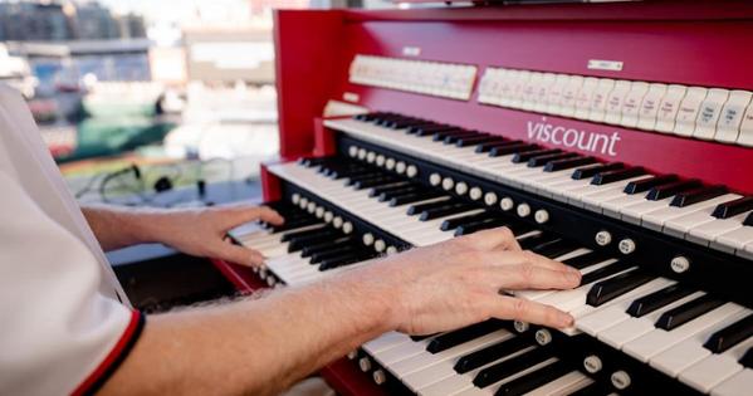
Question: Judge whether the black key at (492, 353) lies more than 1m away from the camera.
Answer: no

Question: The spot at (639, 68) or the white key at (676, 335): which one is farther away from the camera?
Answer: the spot at (639, 68)

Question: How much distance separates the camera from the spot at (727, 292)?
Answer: about 0.719m

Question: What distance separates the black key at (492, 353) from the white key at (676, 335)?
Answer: about 0.175m

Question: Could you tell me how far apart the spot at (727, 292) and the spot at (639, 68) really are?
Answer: about 0.292m

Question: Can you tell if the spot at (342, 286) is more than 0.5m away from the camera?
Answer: yes

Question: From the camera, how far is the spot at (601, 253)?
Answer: about 0.824m

